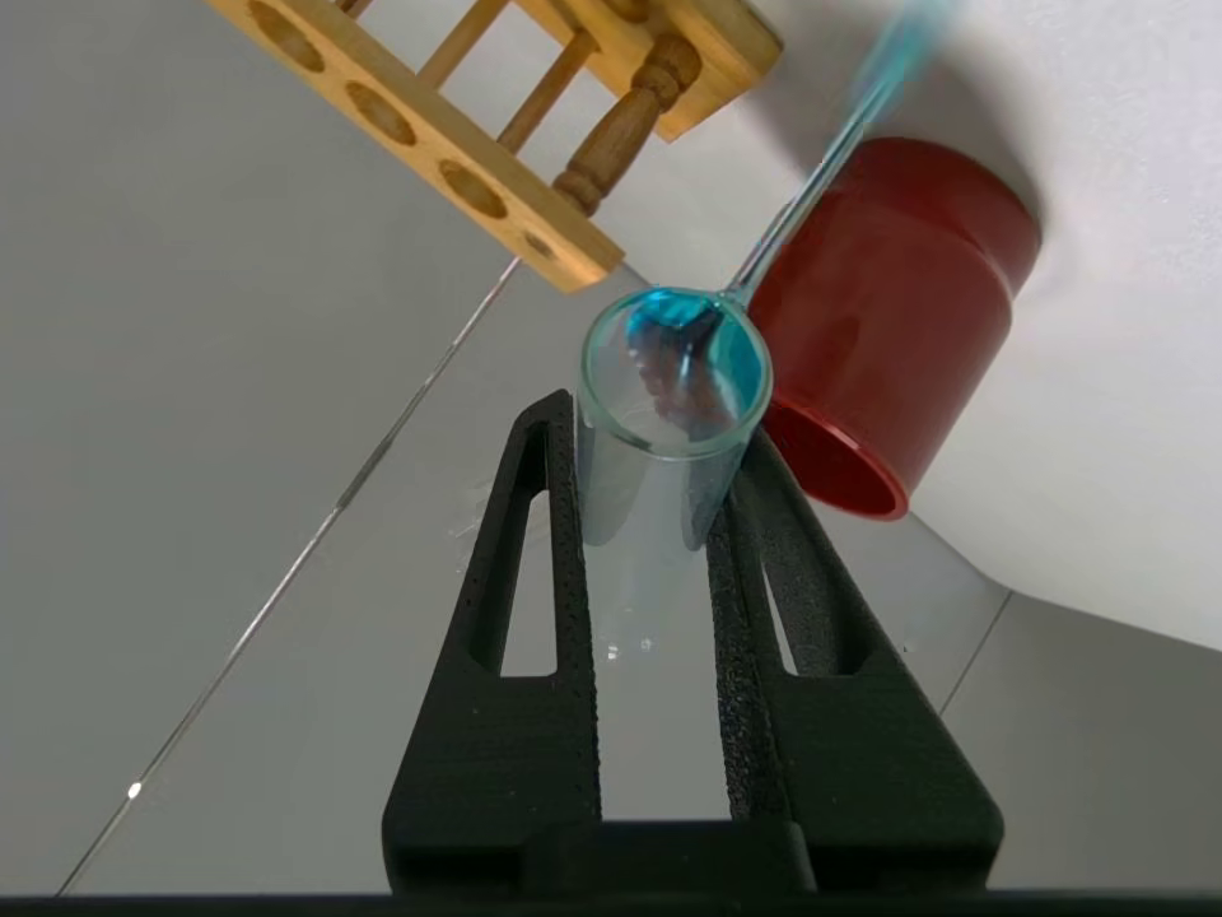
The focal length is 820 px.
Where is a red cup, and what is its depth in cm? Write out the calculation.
Position in the image: (880, 310)
Opposite edges: (776, 262), (981, 378)
Apparent span = √((981 - 776)² + (378 - 262)²) = 236 px
Real span ≈ 6.6 cm
Distance from the camera = focal length · real span / apparent span = 820 · 6.6 / 236 = 22.9 cm
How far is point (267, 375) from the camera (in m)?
0.406
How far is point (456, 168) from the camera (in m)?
0.226
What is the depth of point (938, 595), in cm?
55.3
